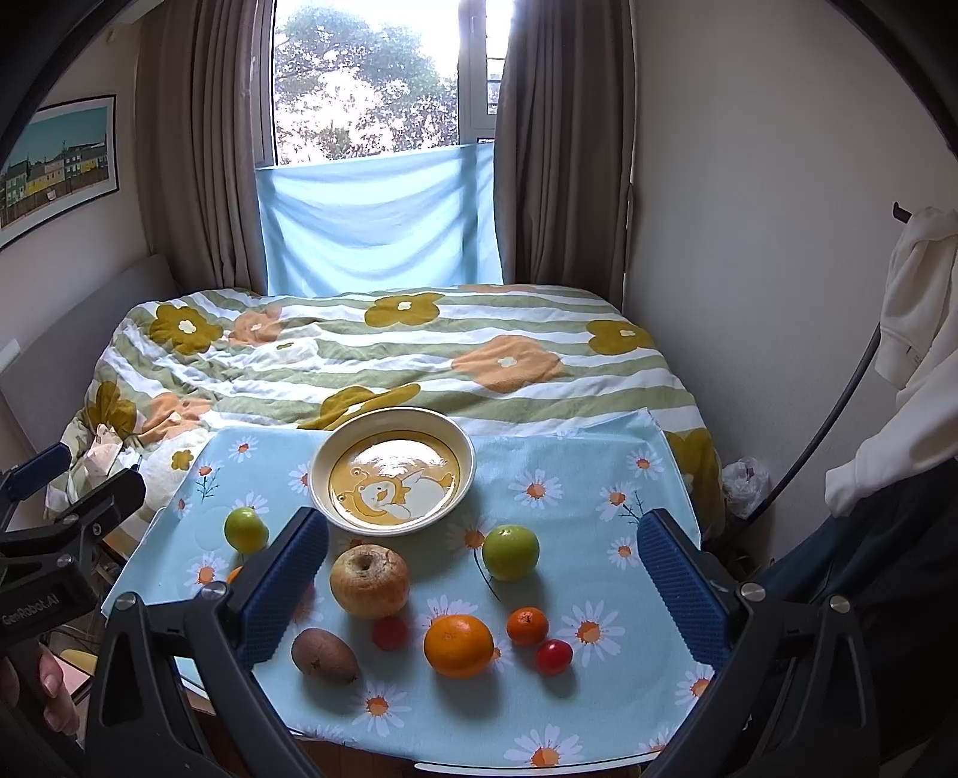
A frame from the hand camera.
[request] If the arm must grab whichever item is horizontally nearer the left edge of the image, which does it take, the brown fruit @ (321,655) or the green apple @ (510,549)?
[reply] the brown fruit
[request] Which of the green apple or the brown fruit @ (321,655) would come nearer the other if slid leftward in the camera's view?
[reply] the green apple
